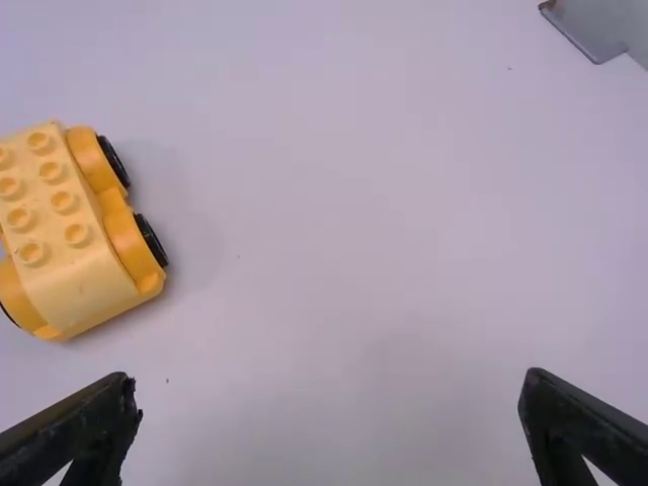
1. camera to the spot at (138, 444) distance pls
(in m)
It's about 0.158 m away.
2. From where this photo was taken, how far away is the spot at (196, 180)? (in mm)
208 mm, roughly.
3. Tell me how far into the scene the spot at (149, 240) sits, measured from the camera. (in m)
It's 0.168 m away.
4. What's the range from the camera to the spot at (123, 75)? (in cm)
Somewhere near 23.0 cm.
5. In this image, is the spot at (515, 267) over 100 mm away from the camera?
yes
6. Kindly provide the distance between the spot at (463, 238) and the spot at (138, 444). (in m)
approx 0.177 m
